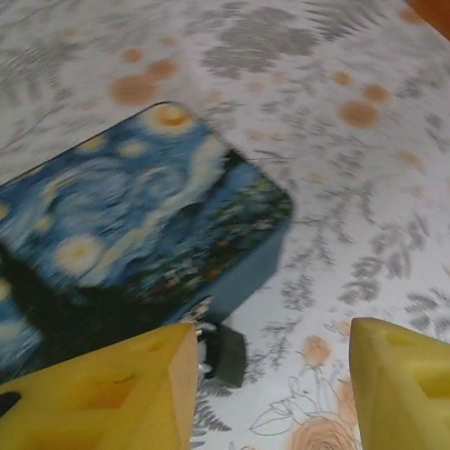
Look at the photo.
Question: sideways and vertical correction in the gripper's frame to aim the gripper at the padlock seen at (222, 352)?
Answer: 1.1 in left; 4.8 in down

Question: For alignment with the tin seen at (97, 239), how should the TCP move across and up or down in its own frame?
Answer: 3.6 in left; 2.2 in down

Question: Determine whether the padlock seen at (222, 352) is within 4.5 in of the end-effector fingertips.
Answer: no

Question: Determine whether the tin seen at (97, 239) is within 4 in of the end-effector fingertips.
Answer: no

